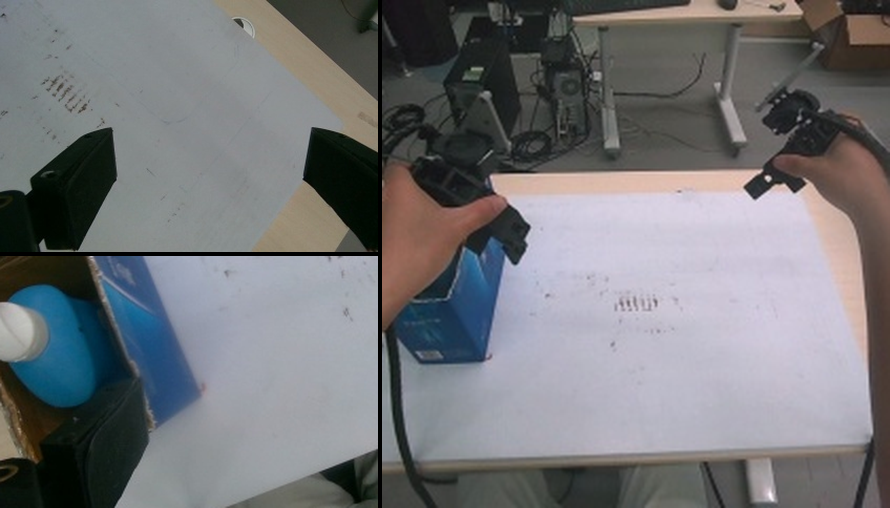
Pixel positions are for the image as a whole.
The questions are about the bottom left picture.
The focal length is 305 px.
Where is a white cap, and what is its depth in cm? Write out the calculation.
Position in the image: (6, 331)
Opposite edges: (9, 303), (9, 361)
Apparent span = 361 − 303 = 58 px
True span ≈ 3.3 cm
Depth = focal length × true span / apparent span = 305 × 3.3 / 58 = 17.4 cm
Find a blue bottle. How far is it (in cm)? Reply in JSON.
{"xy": [57, 354], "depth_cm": 19.0}
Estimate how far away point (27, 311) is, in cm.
17.0
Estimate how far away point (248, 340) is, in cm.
35.5
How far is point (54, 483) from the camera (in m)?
0.064
